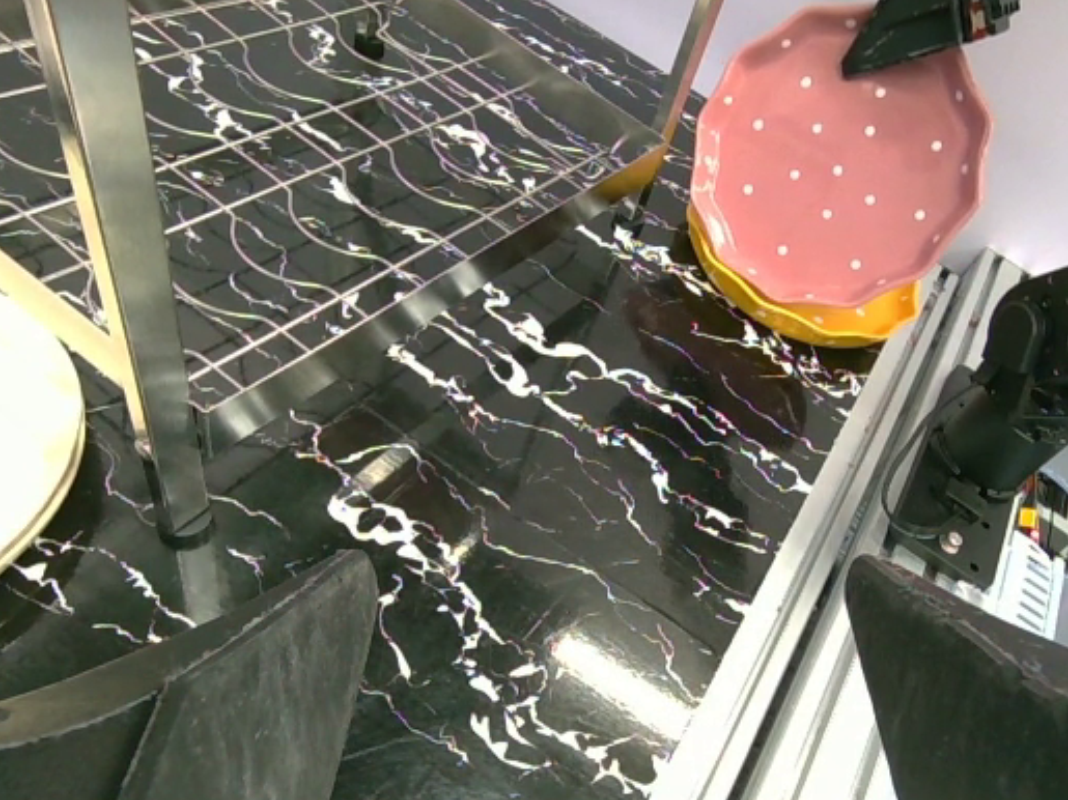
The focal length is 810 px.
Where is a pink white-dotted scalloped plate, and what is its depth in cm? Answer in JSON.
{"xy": [834, 183], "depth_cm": 55.8}
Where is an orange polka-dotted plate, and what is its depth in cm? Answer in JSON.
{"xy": [816, 326], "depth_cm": 56.7}
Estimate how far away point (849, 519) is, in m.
0.501
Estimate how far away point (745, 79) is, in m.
0.553
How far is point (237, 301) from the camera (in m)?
0.445
